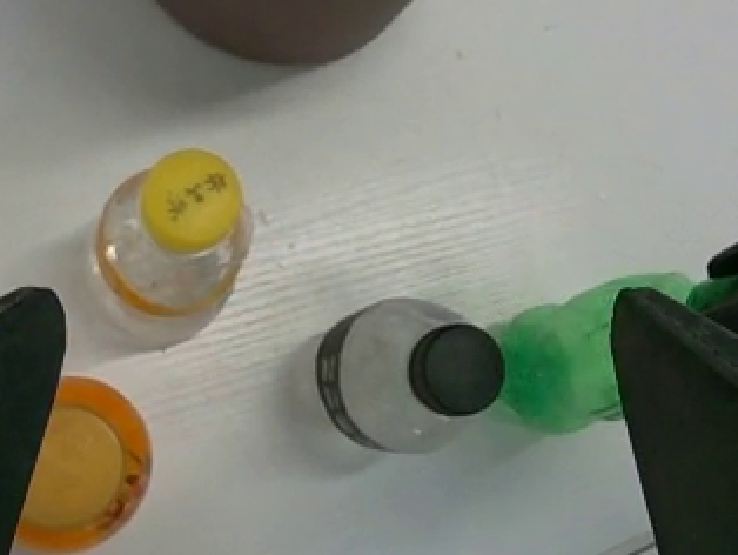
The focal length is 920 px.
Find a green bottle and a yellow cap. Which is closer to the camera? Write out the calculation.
Green bottle: at (560, 391), depth: about 38.9 cm
Yellow cap: at (189, 198), depth: about 28.9 cm
Comparison: 28.9 < 38.9
Closer to the camera: yellow cap
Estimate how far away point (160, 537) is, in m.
0.394
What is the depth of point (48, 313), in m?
0.145
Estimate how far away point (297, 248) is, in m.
0.445
